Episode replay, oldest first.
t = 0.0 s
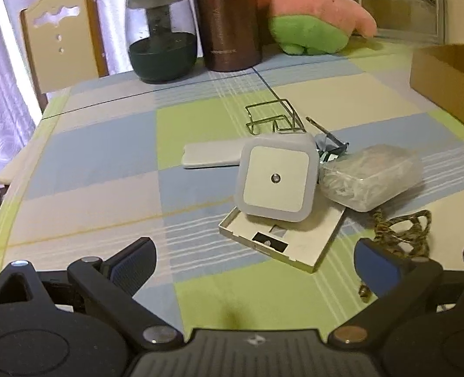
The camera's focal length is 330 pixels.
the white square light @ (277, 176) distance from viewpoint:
26.0 centimeters
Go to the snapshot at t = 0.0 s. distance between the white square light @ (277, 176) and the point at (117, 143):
23.7 centimeters
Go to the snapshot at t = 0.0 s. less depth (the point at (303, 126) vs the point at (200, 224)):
the point at (200, 224)
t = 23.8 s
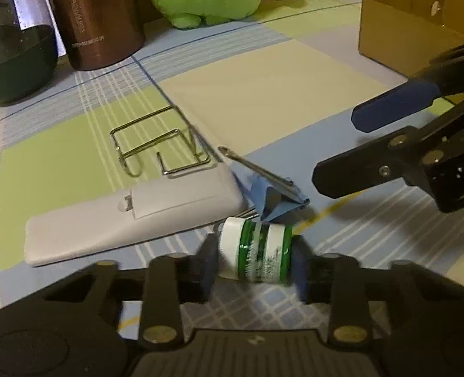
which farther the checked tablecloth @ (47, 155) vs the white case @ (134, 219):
the checked tablecloth
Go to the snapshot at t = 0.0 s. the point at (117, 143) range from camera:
40.0 centimeters
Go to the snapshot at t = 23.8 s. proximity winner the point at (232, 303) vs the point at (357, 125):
the point at (232, 303)
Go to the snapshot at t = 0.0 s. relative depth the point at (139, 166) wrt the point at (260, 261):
11.0 centimeters
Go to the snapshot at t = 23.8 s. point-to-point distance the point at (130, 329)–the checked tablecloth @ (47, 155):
17.7 centimeters
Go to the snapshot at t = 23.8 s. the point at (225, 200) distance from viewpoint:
18.5 centimeters
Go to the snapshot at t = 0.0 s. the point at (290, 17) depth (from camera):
50.2 centimeters
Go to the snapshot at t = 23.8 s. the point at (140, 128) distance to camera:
25.9 centimeters
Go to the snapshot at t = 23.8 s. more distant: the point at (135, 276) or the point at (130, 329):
the point at (130, 329)
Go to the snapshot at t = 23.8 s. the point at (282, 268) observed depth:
14.4 centimeters
